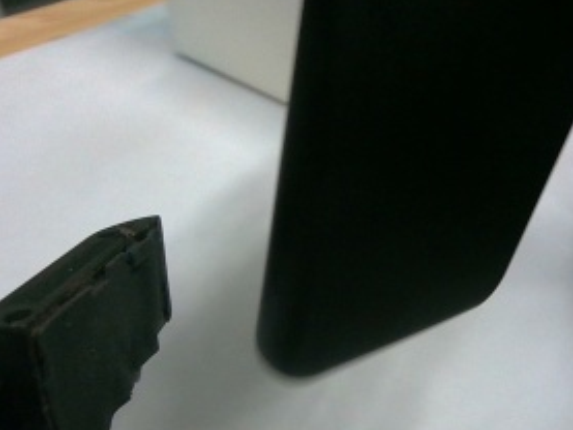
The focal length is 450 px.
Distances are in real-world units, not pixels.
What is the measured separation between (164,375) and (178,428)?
0.083 ft

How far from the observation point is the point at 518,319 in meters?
0.240

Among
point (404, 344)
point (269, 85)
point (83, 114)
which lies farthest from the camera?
point (269, 85)

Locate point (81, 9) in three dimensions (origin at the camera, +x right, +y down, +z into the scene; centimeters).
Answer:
(-20.7, -21.0, 48.3)

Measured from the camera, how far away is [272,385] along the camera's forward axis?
206 millimetres

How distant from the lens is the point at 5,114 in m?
0.327

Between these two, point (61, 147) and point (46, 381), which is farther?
point (61, 147)

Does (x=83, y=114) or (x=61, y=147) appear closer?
(x=61, y=147)

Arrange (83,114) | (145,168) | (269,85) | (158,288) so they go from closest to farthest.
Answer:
(158,288) → (145,168) → (83,114) → (269,85)

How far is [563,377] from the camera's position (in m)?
0.217

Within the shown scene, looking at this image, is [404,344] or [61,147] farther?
[61,147]

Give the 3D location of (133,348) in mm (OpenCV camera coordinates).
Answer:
(-26, 23, 79)

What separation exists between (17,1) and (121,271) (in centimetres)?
214.7

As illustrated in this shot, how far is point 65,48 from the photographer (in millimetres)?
396

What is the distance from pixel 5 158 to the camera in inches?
11.68

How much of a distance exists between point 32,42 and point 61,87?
11.4 centimetres

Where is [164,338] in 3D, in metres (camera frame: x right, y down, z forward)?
(-0.057, 0.058, 0.218)

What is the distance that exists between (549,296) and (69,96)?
1.174ft

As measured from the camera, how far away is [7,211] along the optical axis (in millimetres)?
266

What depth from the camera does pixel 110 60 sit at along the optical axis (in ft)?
1.280

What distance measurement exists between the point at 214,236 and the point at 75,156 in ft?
0.369

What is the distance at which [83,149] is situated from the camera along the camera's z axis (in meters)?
0.308

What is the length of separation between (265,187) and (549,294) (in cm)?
18.9
